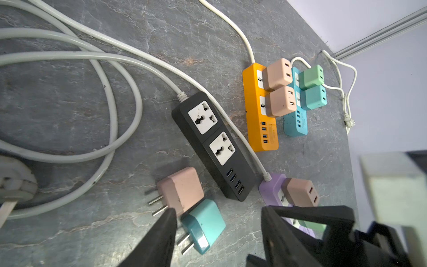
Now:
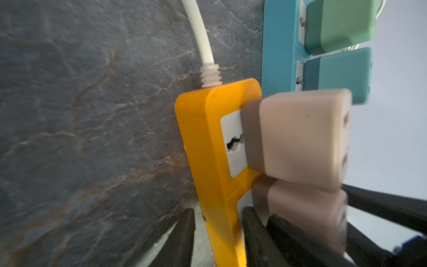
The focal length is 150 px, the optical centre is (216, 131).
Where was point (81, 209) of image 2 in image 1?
[239, 114]
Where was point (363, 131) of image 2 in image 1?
[369, 153]
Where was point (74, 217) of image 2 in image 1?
[239, 115]
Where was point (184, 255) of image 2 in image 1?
on the gripper
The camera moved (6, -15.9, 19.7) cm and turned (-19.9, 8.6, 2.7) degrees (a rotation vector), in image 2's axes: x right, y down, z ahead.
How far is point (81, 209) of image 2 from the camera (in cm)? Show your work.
Match in image 1: (239, 114)
Lens distortion: small, but non-square pixels can throw off triangulation
Depth by eye ≈ 6.6 cm
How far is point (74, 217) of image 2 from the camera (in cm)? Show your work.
Match in image 1: (239, 115)
Lens distortion: small, but non-square pixels can throw off triangulation
Depth by eye ≈ 6.5 cm
